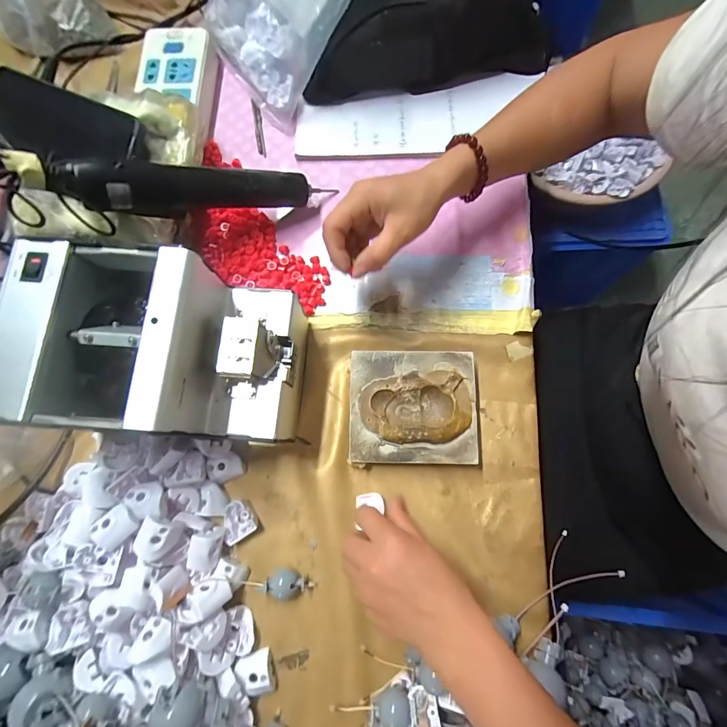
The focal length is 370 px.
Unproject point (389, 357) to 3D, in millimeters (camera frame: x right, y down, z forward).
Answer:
(25, -6, 351)

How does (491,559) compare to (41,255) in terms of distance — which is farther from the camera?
(491,559)

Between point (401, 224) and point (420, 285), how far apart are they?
108 millimetres

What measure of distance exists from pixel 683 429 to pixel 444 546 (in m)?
0.209

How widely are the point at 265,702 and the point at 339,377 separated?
0.288 m

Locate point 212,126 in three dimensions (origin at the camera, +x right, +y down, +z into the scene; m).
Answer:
(-0.189, -0.296, 0.460)

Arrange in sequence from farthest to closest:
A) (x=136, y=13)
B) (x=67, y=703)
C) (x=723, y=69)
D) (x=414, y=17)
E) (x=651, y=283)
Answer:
(x=651, y=283), (x=136, y=13), (x=414, y=17), (x=67, y=703), (x=723, y=69)

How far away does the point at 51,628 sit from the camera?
0.299 metres

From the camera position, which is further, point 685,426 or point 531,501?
point 531,501

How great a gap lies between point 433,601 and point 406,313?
252 millimetres

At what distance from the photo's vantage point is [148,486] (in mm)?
326

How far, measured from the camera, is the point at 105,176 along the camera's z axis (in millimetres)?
302

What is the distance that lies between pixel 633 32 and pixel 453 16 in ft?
0.654

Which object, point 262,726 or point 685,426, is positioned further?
point 262,726

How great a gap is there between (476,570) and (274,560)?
18.6 cm

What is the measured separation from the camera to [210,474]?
0.347m

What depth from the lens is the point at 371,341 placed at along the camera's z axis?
379 mm

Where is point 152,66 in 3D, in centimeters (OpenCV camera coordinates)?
(-26.1, -36.7, 45.5)

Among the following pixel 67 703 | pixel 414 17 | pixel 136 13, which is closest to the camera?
pixel 67 703

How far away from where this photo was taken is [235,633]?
324 millimetres

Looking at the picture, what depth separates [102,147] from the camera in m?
0.361

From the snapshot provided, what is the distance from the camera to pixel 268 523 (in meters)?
0.348

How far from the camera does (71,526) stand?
317 mm
